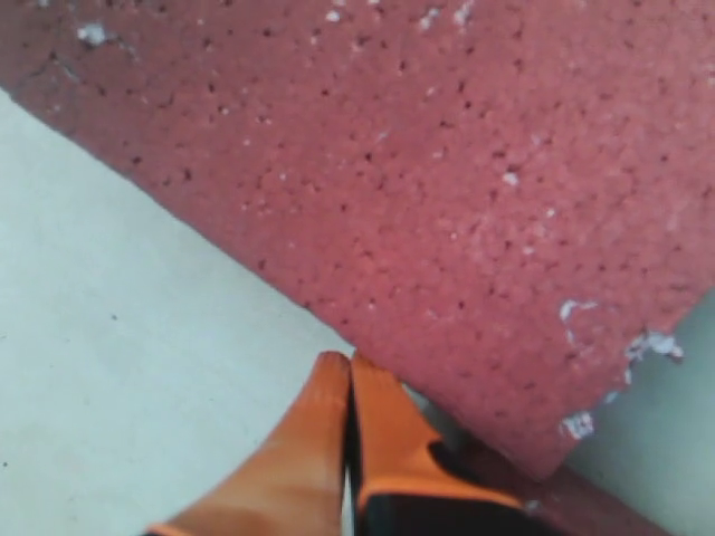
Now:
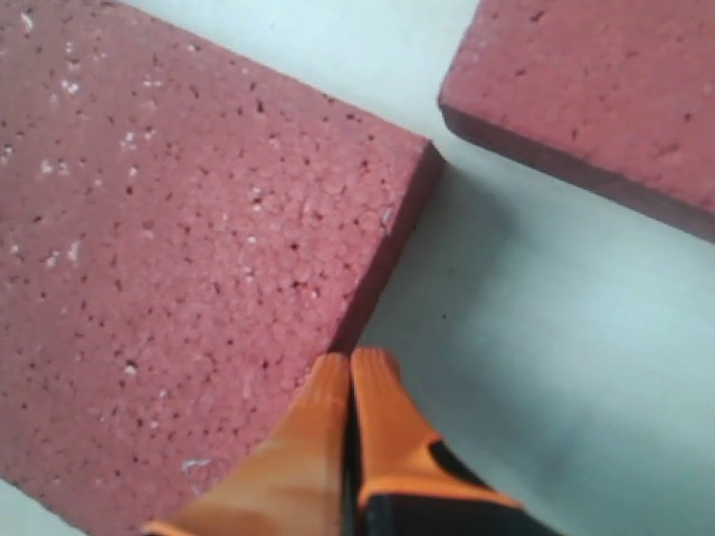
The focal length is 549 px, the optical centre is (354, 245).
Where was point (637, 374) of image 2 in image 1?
out of view
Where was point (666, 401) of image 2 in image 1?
out of view
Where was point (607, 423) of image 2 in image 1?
out of view
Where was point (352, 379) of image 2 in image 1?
on the gripper
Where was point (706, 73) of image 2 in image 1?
out of view
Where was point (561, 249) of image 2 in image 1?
out of view
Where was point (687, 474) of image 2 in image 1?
out of view
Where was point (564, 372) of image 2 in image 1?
out of view
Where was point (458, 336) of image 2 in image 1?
out of view
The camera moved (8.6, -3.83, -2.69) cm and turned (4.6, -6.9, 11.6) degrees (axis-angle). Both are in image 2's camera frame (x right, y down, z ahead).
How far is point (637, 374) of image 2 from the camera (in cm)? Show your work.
In image 1: out of view, so can't triangulate
Depth by eye ≈ 14.5 cm
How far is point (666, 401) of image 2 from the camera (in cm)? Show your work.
In image 1: out of view, so can't triangulate
Depth by eye ≈ 14.3 cm
